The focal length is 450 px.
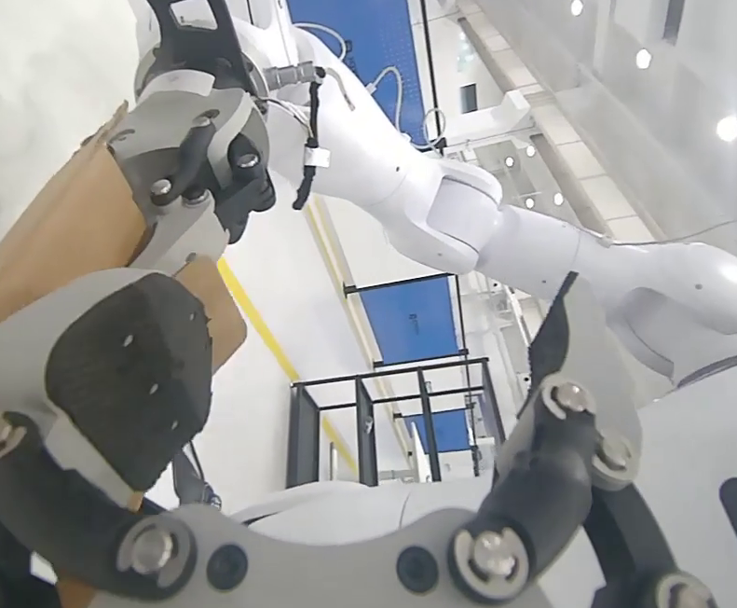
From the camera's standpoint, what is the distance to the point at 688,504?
1.092 ft

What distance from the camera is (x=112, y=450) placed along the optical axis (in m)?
0.07

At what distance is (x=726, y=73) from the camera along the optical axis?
3799mm

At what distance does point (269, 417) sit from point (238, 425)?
13.80 inches

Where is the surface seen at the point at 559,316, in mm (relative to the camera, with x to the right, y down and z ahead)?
(44, 3, 108)

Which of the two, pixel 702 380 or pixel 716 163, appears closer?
pixel 702 380

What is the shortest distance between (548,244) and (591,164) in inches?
221.16

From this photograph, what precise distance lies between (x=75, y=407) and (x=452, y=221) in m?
0.42

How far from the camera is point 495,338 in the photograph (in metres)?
5.57

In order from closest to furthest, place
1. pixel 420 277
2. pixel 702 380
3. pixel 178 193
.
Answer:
pixel 178 193 < pixel 702 380 < pixel 420 277

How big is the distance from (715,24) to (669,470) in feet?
16.61

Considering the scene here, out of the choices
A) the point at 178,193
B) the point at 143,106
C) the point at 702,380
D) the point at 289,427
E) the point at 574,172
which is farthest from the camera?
the point at 574,172

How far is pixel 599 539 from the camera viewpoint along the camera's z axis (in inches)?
3.05

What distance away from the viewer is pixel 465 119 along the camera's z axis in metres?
5.93

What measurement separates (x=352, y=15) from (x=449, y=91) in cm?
399.6

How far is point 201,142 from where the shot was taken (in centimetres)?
15.3

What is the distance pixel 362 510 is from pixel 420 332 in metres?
3.86

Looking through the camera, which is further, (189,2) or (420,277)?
(420,277)

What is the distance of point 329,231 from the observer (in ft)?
12.59

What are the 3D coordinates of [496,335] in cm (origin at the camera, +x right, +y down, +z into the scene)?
(152.4, 36.5, 557.2)

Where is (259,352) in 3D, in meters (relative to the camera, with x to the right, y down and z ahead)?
(-0.555, 0.249, 2.272)

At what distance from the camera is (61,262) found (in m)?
0.11

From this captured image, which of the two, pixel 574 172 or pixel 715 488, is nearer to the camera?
pixel 715 488
